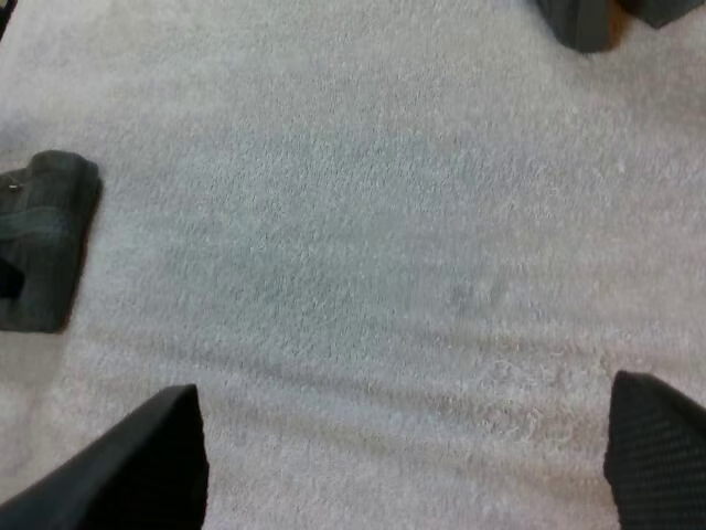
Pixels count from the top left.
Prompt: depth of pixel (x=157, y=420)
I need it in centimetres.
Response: 9.3 centimetres

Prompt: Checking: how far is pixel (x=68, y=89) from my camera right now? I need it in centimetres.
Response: 63.3 centimetres

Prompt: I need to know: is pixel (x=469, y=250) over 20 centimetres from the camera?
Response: Yep

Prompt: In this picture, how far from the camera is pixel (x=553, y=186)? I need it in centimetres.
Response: 39.8 centimetres

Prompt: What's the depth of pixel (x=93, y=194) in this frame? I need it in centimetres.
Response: 55.6 centimetres

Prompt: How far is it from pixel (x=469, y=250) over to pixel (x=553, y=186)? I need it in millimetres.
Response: 61 millimetres

